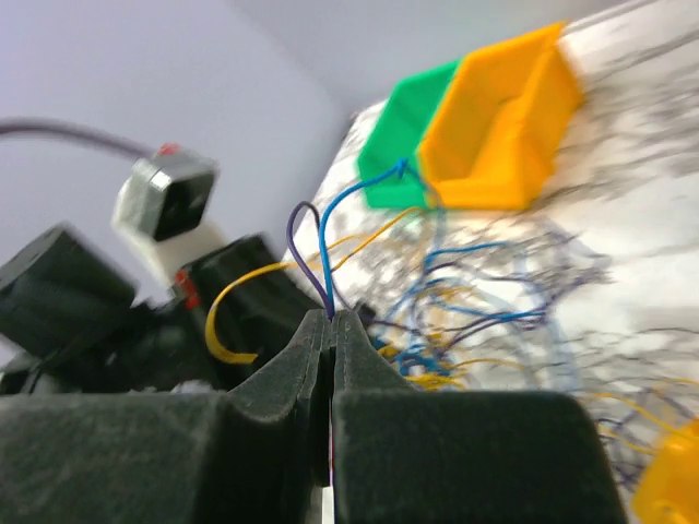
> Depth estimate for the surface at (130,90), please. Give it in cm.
67.5 centimeters
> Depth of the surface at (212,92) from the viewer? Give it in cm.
75.0 centimeters
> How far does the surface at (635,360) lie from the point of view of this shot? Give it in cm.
29.2 centimeters
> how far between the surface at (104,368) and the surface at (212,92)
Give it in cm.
60.6 centimeters
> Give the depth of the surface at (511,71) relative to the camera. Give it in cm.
47.7 centimeters
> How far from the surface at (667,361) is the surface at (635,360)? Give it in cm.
1.9 centimeters
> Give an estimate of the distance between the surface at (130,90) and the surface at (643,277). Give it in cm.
73.2 centimeters
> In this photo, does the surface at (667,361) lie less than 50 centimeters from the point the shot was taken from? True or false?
true
